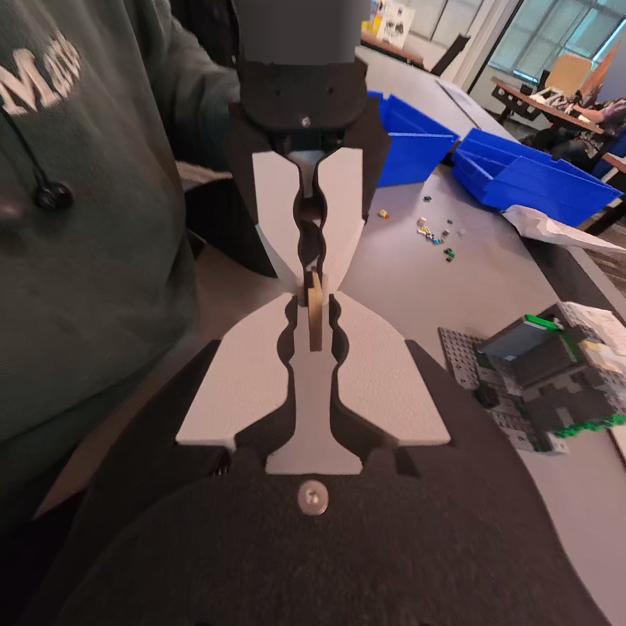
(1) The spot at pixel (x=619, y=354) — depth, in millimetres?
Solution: 383
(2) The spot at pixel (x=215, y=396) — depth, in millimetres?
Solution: 74
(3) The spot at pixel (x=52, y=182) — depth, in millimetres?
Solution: 119
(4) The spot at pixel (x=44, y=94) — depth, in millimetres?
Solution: 111
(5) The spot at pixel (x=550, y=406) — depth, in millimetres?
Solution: 254
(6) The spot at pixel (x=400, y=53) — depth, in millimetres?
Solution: 2163
